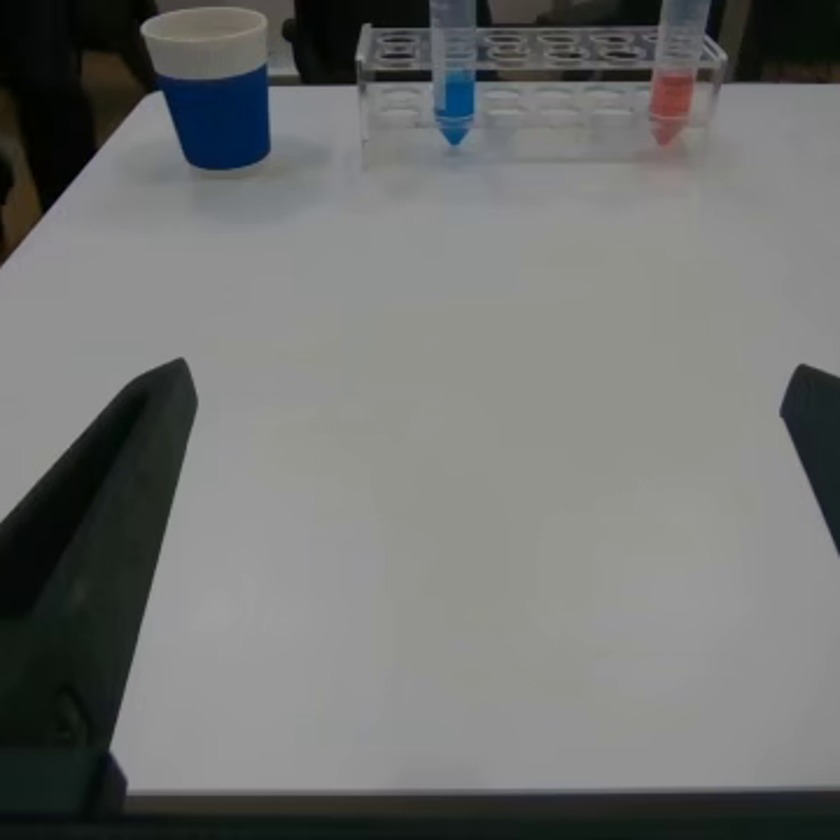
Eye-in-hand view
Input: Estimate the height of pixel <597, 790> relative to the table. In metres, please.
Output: 0.00
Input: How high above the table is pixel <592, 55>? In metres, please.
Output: 0.06
